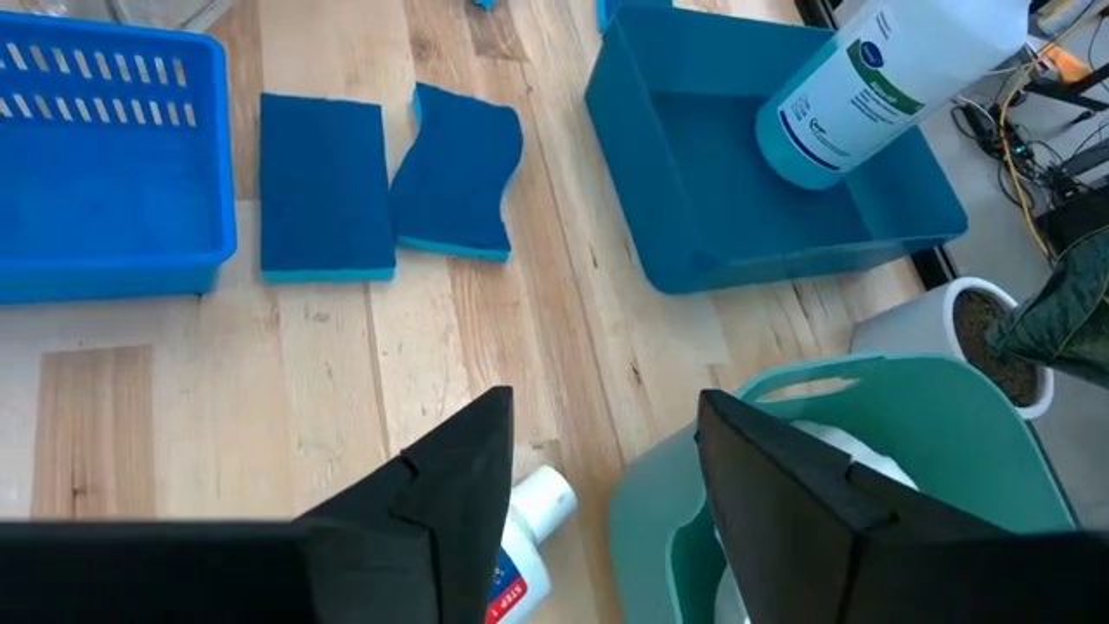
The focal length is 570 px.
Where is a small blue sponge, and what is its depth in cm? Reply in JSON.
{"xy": [460, 163], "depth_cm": 33.2}
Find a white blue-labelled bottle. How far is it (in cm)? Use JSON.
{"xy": [914, 49], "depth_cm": 34.4}
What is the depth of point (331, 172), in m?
0.30
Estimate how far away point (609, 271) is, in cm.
35.9
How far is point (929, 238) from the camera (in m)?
0.39
